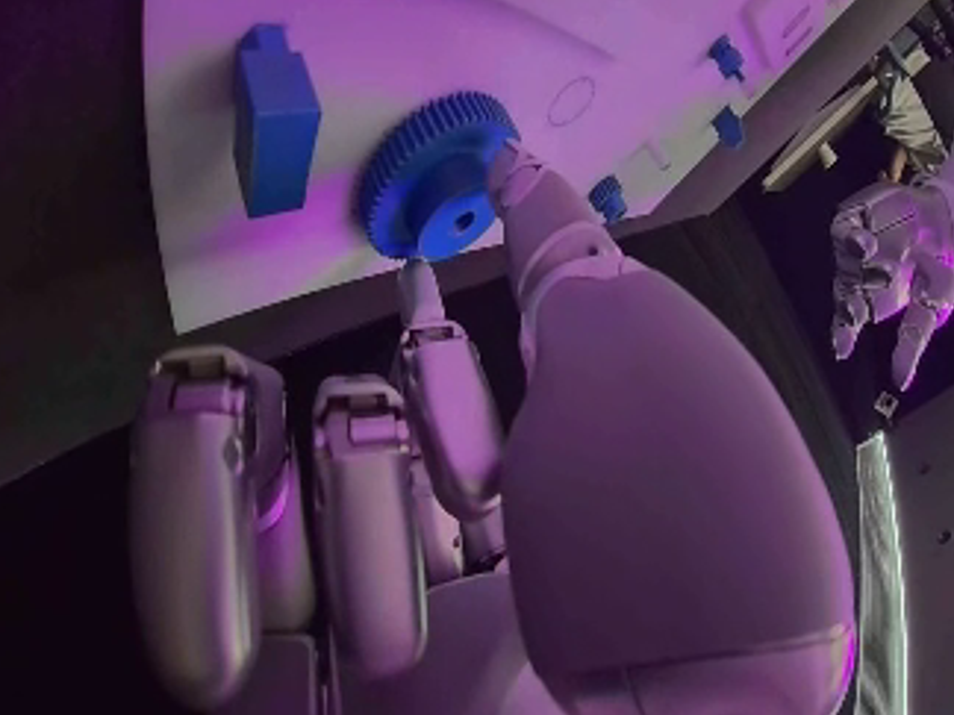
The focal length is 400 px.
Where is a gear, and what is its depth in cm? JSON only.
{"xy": [437, 172], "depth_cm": 11.6}
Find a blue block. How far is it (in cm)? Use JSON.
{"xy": [272, 119], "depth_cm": 5.2}
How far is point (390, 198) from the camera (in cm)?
11.2
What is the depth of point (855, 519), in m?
1.68
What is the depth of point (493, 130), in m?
0.12
